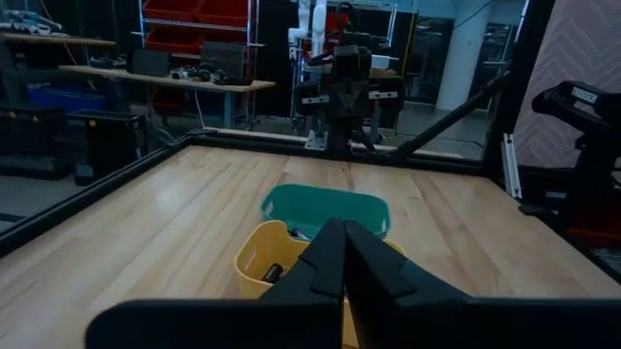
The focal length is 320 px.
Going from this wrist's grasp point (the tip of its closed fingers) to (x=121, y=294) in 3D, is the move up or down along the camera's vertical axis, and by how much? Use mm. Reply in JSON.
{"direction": "down", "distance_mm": 95}

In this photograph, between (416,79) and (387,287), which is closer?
(387,287)

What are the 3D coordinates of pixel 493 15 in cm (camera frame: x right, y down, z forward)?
(234.2, -209.8, 403.2)

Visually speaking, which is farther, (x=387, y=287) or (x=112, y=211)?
(x=112, y=211)

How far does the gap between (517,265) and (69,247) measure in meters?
0.555

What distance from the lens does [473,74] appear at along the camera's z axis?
13.828 ft

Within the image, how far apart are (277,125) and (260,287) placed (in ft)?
11.206

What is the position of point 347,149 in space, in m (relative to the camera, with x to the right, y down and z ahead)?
(0.084, -0.067, 0.754)

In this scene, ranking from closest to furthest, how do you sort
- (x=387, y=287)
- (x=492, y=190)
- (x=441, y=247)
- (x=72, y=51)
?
(x=387, y=287) → (x=441, y=247) → (x=492, y=190) → (x=72, y=51)

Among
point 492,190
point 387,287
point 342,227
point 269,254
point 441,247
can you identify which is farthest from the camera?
point 492,190

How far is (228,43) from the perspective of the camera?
3149mm

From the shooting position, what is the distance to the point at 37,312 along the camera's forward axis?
274mm

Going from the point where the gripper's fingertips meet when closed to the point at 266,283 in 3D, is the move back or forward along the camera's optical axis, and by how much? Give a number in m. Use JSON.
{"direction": "forward", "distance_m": 0.139}

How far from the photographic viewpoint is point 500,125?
27.15 inches

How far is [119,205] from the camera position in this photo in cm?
46.3

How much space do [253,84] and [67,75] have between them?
6.024 feet

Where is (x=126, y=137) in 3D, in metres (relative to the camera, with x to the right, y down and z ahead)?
(-1.301, -0.283, 2.179)

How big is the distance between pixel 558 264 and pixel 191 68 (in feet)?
9.502

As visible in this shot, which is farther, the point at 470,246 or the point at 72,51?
the point at 72,51

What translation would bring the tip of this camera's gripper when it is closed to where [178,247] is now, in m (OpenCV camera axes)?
(-0.174, 0.066, 0.271)

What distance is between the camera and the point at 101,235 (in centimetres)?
39.0

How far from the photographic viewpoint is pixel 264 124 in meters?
3.566

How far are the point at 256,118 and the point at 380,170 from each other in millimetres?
3093

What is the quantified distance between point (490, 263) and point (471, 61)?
4.535 metres

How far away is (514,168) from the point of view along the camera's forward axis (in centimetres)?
66.5

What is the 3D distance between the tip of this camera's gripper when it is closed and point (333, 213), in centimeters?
34.8

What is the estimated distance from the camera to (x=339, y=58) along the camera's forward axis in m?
0.546
